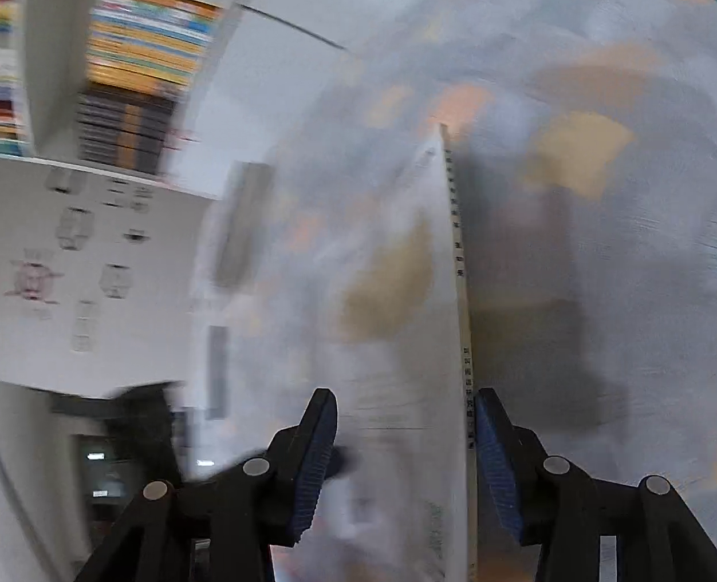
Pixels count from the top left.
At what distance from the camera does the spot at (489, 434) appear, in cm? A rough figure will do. Approximately 9 centimeters.
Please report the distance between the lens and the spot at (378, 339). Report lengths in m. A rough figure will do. It's about 0.20 meters away.
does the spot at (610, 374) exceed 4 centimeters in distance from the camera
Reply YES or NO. YES
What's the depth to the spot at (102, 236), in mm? 1527 millimeters, roughly.
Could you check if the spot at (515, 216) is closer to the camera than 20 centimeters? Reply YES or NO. YES
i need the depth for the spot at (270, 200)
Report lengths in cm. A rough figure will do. The spot at (270, 200) sits about 46 centimeters away.
